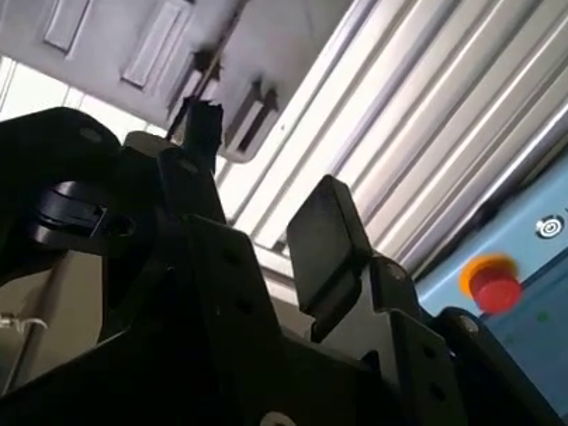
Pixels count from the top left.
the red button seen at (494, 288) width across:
2.6 cm
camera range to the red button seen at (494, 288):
33.8 cm
